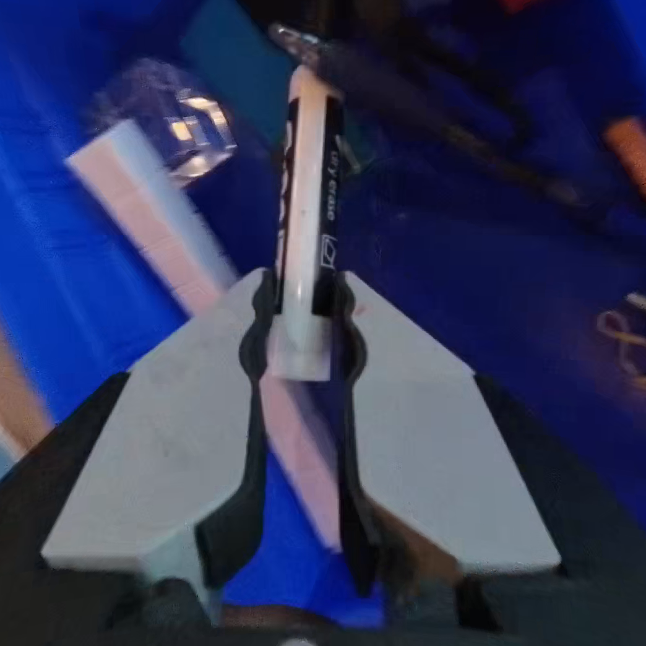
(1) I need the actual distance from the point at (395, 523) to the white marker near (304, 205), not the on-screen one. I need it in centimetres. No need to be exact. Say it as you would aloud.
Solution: nine centimetres
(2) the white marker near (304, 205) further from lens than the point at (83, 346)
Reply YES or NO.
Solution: NO
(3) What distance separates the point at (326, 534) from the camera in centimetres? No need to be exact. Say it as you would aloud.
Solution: twenty-two centimetres
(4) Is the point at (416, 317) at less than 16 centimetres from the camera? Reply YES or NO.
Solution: NO
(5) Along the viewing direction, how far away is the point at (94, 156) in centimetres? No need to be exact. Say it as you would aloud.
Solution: sixteen centimetres
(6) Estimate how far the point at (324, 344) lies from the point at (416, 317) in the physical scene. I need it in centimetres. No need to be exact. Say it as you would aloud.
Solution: eight centimetres
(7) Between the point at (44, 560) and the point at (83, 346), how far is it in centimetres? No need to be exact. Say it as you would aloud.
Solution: twelve centimetres
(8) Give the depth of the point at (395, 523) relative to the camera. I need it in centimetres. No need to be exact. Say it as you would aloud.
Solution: seven centimetres
